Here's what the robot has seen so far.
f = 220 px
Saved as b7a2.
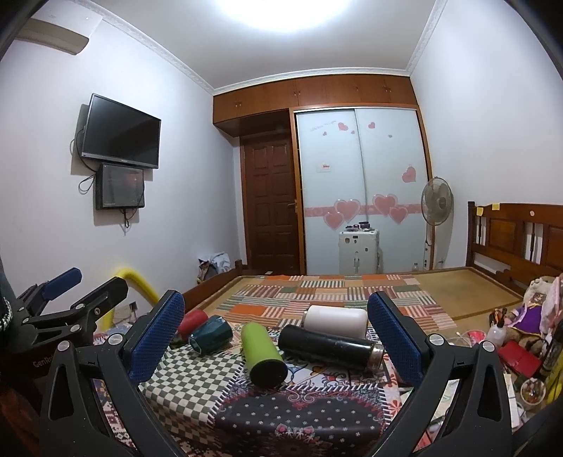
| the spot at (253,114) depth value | 2.4 metres |
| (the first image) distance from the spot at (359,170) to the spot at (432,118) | 1.1 metres |
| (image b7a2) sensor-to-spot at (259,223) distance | 3.2 metres |
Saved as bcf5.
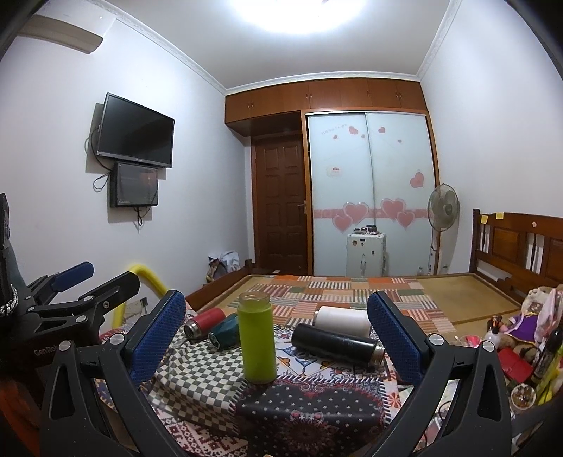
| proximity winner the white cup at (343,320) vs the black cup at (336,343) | the black cup |
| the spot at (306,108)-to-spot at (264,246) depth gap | 1.0 metres |
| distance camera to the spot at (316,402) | 0.3 metres |
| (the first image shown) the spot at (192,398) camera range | 0.3 metres |
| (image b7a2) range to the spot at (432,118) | 1.6 metres |
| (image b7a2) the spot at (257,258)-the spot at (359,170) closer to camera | the spot at (359,170) |
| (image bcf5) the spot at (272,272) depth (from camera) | 3.2 metres |
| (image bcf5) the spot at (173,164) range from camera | 1.7 metres |
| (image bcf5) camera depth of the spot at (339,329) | 0.5 metres |
